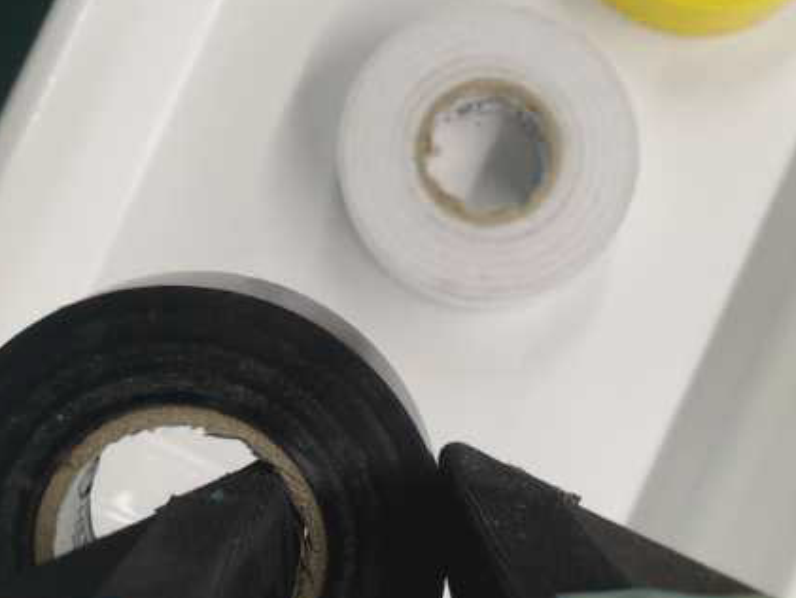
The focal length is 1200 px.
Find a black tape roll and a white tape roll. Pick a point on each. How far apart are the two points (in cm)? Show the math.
Black tape roll: pixel (225, 351), depth ≈ 14.3 cm
White tape roll: pixel (490, 152), depth ≈ 31.8 cm
Difference across the image ≈ 8.2 cm
Depth difference = 31.8 − 14.3 = 17.5 cm
Total distance = √(difference across the image² + depth difference²) = √(8.2² + 17.5²) = 19.3 cm
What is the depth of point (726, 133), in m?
0.325
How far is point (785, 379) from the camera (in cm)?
31.6
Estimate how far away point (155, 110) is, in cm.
32.3
